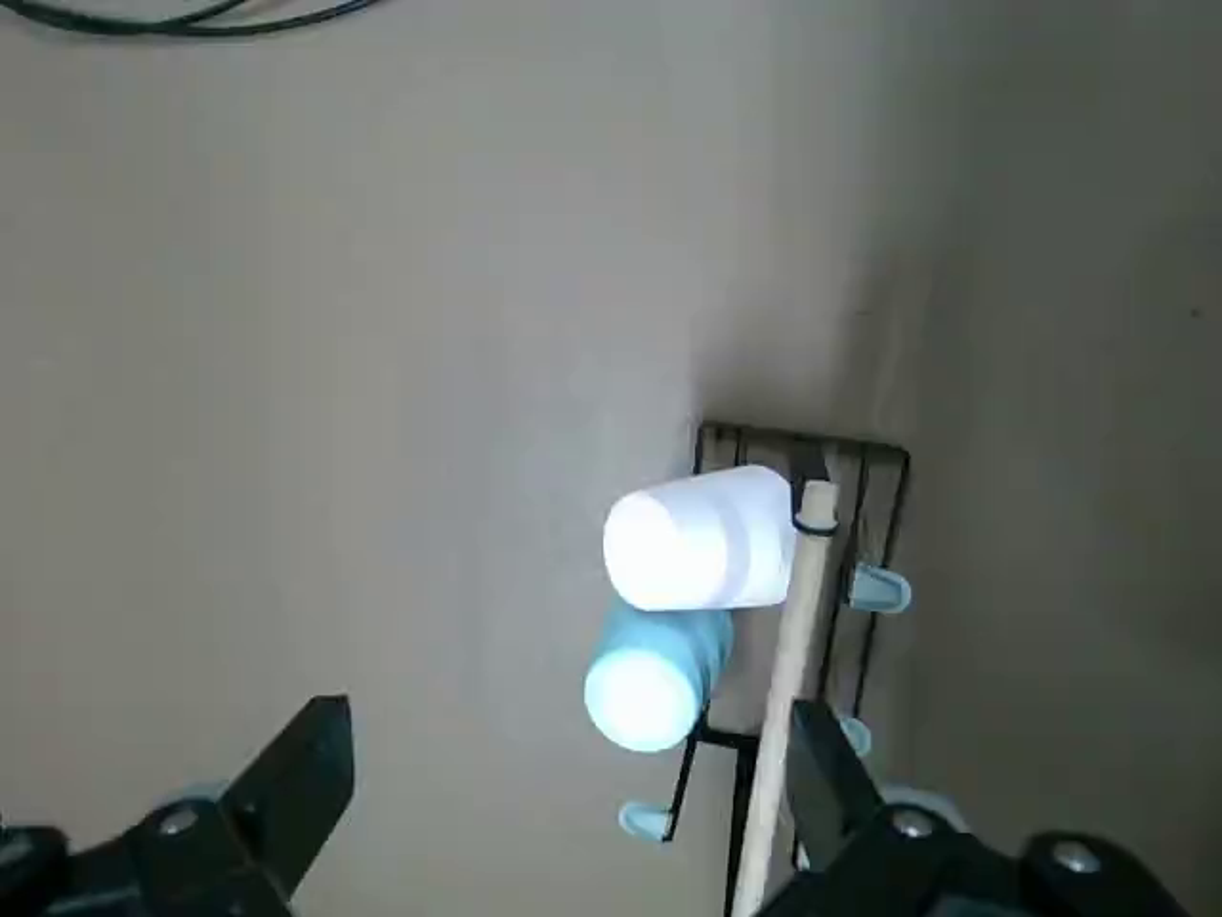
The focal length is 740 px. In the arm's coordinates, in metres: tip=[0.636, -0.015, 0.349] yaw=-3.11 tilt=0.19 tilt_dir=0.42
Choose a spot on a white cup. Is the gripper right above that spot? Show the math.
White cup: at (697, 537)
Where the gripper would land: (680, 487)
Error right in the image: about 0.010 m
Error up in the image: about -0.020 m
Image right, in the arm's axes = (cos(yaw), sin(yaw)) = (cos(-3.11), sin(-3.11)) = (-1.000, -0.032)
Image up, in the arm's axes = (-sin(yaw), cos(yaw)) = (0.032, -1.000)
Move = error right * image right + error up * image up = 0.010 * (-1.000, -0.032) + (-0.020) * (0.032, -1.000) = (-0.011, 0.020) m
Target = tip + move = (0.636, -0.015) + (-0.011, 0.020) = (0.625, 0.005) m
Distance to move = sqrt((-0.011)^2 + 0.020^2) = 0.023 m
Lined up (within 0.02 m)? 0.023 >= 0.02, so no
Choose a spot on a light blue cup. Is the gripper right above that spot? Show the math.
Light blue cup: at (653, 679)
Where the gripper would land: (680, 487)
Error right in the image: about -0.008 m
Error up in the image: about -0.088 m
Image right, in the arm's axes = (cos(yaw), sin(yaw)) = (cos(-3.11), sin(-3.11)) = (-1.000, -0.032)
Image up, in the arm's axes = (-sin(yaw), cos(yaw)) = (0.032, -1.000)
Move = error right * image right + error up * image up = -0.008 * (-1.000, -0.032) + (-0.088) * (0.032, -1.000) = (0.005, 0.088) m
Target = tip + move = (0.636, -0.015) + (0.005, 0.088) = (0.641, 0.073) m
Distance to move = sqrt(0.005^2 + 0.088^2) = 0.088 m
Lined up (within 0.02 m)? 0.088 >= 0.02, so no
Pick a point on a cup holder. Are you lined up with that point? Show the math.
Cup holder: at (791, 633)
Where the gripper would land: (680, 487)
Error right in the image: about 0.054 m
Error up in the image: about -0.055 m
Image right, in the arm's axes = (cos(yaw), sin(yaw)) = (cos(-3.11), sin(-3.11)) = (-1.000, -0.032)
Image up, in the arm's axes = (-sin(yaw), cos(yaw)) = (0.032, -1.000)
Move = error right * image right + error up * image up = 0.054 * (-1.000, -0.032) + (-0.055) * (0.032, -1.000) = (-0.056, 0.053) m
Target = tip + move = (0.636, -0.015) + (-0.056, 0.053) = (0.580, 0.038) m
Distance to move = sqrt((-0.056)^2 + 0.053^2) = 0.077 m
Lined up (within 0.02 m)? 0.077 >= 0.02, so no
